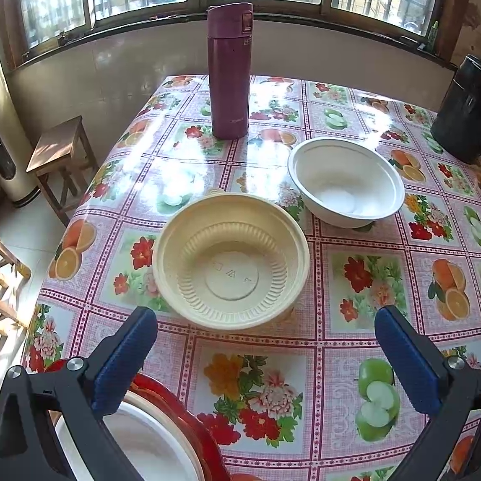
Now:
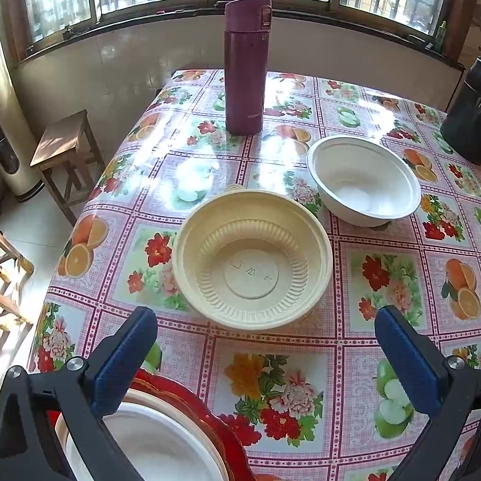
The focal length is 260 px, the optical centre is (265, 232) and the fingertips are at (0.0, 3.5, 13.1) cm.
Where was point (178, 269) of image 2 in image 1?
[158, 272]
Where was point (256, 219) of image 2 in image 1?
[236, 222]
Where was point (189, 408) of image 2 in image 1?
[169, 407]
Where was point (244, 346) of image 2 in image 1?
[223, 347]
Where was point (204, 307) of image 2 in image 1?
[183, 308]
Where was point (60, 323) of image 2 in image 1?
[50, 323]
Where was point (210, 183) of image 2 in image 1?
[195, 187]
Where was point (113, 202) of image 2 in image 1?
[101, 207]
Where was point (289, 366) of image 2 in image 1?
[268, 367]
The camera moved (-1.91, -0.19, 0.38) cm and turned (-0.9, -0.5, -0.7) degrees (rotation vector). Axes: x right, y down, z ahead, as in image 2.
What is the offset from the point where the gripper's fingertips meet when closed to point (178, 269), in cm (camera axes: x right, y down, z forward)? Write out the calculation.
Match in image 1: (158, 272)
Lens distortion: too large to triangulate
Depth by eye ≈ 21.2 cm
Right of the camera ≈ -7.4 cm
Down from the camera ≈ 3.2 cm
Offset = (right, down, depth) − fingertips = (-7.4, 3.2, 21.2) − (0.0, 3.5, 13.1) = (-7.4, -0.3, 8.1) cm
Between the fingers? no
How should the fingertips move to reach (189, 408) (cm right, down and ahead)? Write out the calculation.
Match in image 1: (169, 407)
Lens distortion: too large to triangulate
Depth by eye ≈ 14.8 cm
Right of the camera ≈ -5.4 cm
Down from the camera ≈ 12.6 cm
Offset = (right, down, depth) − fingertips = (-5.4, 12.6, 14.8) − (0.0, 3.5, 13.1) = (-5.4, 9.1, 1.7) cm
Between the fingers? no
